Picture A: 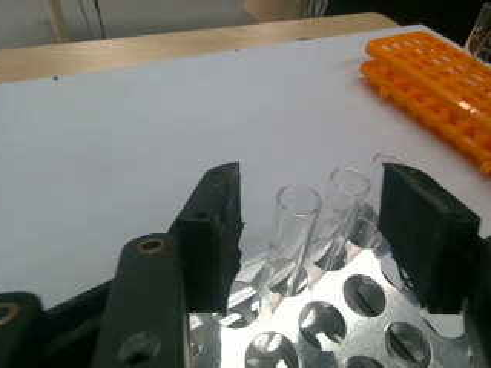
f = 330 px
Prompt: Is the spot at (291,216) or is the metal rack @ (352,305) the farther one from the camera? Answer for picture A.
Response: the metal rack @ (352,305)

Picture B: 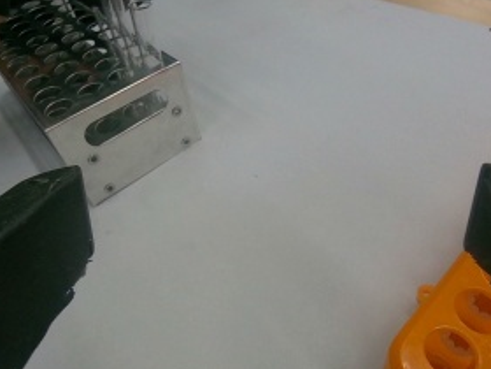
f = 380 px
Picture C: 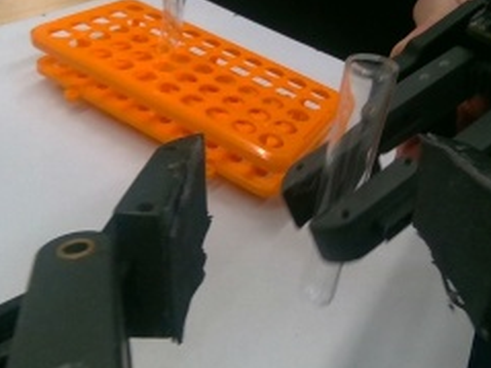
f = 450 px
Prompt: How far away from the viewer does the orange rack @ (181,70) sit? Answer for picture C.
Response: 0.356 meters

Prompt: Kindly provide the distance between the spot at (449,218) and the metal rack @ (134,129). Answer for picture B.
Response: 0.220 meters

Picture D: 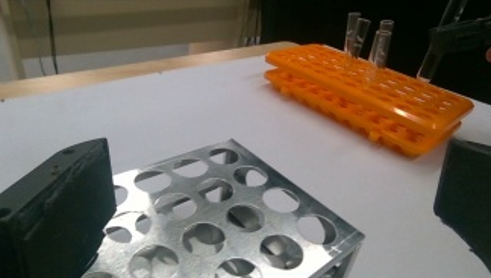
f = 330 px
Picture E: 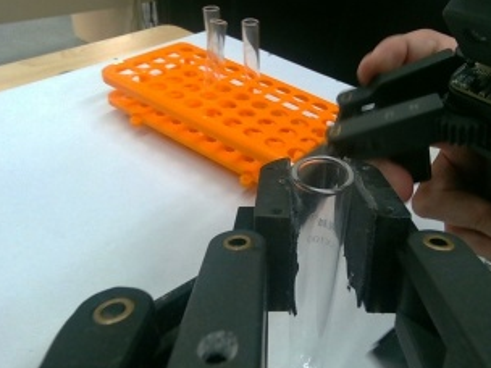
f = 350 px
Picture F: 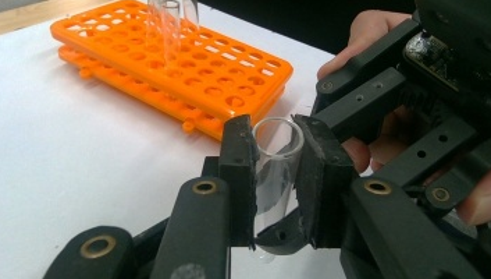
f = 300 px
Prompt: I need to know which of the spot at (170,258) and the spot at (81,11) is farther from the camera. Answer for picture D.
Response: the spot at (81,11)

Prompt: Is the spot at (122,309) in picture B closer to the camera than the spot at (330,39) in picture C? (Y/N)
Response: Y

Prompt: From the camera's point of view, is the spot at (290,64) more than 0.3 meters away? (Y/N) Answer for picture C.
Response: Y

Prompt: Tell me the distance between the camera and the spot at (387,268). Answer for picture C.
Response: 0.308 meters

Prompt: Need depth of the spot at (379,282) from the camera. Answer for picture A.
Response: 0.137 meters

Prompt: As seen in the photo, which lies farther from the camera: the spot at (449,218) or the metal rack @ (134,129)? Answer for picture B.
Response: the metal rack @ (134,129)

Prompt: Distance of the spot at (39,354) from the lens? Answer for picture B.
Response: 0.219 meters

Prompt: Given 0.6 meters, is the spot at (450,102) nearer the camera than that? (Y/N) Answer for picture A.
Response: Y

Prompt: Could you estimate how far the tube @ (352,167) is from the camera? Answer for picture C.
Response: 0.137 meters

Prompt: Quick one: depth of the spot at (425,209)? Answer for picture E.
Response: 0.177 meters

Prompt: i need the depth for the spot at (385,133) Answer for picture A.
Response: 0.337 meters

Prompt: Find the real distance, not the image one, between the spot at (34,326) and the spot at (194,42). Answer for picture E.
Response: 0.465 meters

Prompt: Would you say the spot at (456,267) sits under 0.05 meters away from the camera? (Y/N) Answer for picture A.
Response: N

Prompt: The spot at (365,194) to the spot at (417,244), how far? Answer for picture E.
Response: 0.019 meters

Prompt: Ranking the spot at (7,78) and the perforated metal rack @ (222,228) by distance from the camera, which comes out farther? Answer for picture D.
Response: the spot at (7,78)

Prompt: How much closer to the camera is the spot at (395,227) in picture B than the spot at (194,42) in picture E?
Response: 0.328 meters

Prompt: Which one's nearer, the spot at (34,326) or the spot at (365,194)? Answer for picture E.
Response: the spot at (365,194)

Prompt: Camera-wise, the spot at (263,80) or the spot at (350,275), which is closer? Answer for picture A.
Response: the spot at (350,275)

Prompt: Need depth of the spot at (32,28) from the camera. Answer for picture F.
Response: 0.394 meters

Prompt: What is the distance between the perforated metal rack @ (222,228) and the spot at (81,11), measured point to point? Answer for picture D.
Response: 1.567 meters

